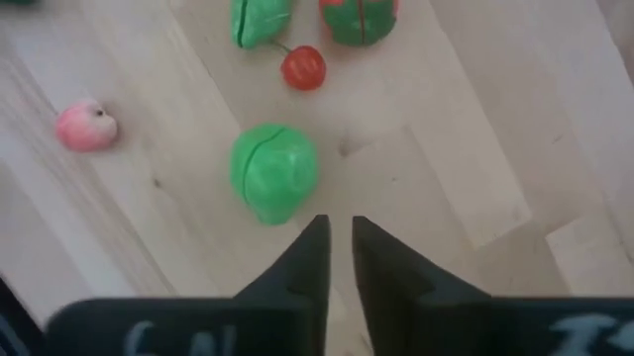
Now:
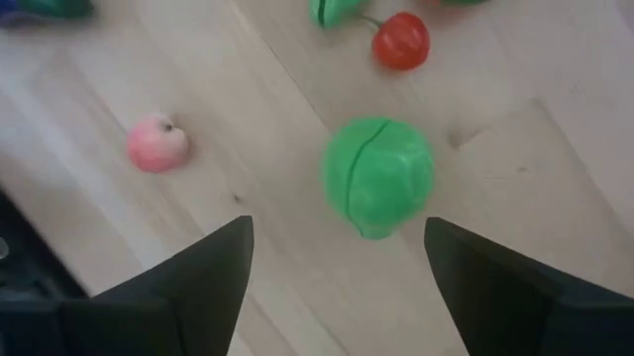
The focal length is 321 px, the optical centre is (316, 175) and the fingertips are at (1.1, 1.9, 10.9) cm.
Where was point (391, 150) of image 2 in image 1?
[281, 149]
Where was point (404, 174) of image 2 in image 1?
[289, 168]
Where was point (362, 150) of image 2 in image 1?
[257, 147]
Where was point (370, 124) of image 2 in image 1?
[269, 128]
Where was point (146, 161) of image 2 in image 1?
[72, 141]
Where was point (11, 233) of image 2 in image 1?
out of view
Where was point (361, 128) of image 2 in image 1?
[262, 130]
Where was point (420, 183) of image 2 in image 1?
[302, 176]
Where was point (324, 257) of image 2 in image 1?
[230, 240]
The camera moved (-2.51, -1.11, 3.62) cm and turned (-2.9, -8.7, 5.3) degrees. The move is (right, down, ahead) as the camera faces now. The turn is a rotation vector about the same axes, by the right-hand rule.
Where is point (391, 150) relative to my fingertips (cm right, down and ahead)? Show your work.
In image 1: (281, 149)
Lens distortion: small
Corrected for the turn = (281, 149) rotated by (2.9, 8.7, -5.3) degrees = (327, 134)
Shift in x = 327 − 391 = -64 px
Pixels from centre = 327 − 316 = 11 px
Depth = (focal length × move right − pixels from centre × move ahead) ÷ shift = (321 × (-2.51) − 11 × 3.62) ÷ (-64) = (-805.71 − 39.82) ÷ (-64) = -845.53 ÷ (-64) = 13.2 cm
Right of the camera = (x − centre x) × depth ÷ focal length = (391 − 316) × 13.2 ÷ 321 = 3.1 cm
Down from the camera = (y − centre y) × depth ÷ focal length = (150 − 175) × 13.2 ÷ 321 = -1.0 cm
From the fingertips = (right, down, depth) − fingertips = (3.1, -1.0, 13.2) − (1.1, 1.9, 10.9) = (2.0, -2.9, 2.3) cm
Between the fingers? no
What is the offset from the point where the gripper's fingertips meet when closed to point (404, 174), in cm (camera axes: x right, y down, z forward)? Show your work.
In image 1: (289, 168)
Lens distortion: small
Corrected for the turn = (289, 168) rotated by (2.9, 8.7, -5.3) degrees = (336, 152)
Shift in x = 336 − 404 = -68 px
Pixels from centre = 336 − 316 = 20 px
Depth = (focal length × move right − pixels from centre × move ahead) ÷ shift = (321 × (-2.51) − 20 × 3.62) ÷ (-68) = (-805.71 − 72.4) ÷ (-68) = -878.11 ÷ (-68) = 12.9 cm
Right of the camera = (x − centre x) × depth ÷ focal length = (404 − 316) × 12.9 ÷ 321 = 3.5 cm
Down from the camera = (y − centre y) × depth ÷ focal length = (174 − 175) × 12.9 ÷ 321 = 0.0 cm
From the fingertips = (right, down, depth) − fingertips = (3.5, 0.0, 12.9) − (1.1, 1.9, 10.9) = (2.4, -1.9, 2.0) cm
Between the fingers? no
